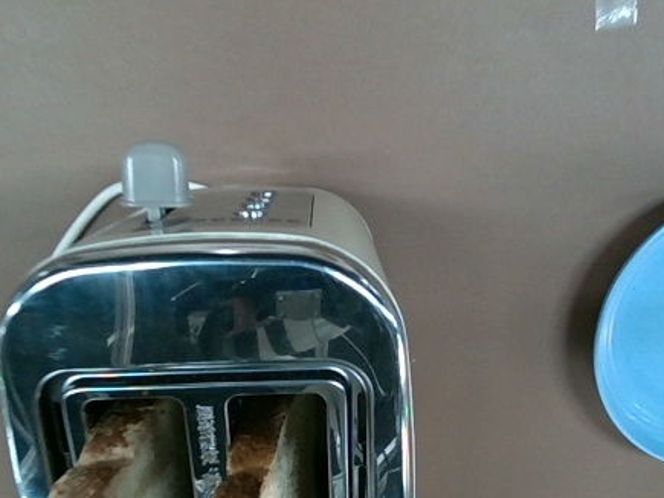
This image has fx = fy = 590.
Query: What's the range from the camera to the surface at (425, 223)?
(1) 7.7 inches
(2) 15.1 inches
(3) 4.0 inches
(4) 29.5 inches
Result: 2
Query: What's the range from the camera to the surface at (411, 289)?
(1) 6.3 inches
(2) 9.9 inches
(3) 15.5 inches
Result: 3
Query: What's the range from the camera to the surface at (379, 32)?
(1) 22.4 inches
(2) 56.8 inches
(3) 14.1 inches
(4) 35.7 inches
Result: 3
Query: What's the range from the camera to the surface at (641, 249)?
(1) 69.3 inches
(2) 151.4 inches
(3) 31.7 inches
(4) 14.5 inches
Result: 4
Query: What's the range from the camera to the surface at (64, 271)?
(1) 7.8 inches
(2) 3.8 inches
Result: 1
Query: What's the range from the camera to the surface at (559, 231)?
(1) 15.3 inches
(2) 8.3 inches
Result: 1
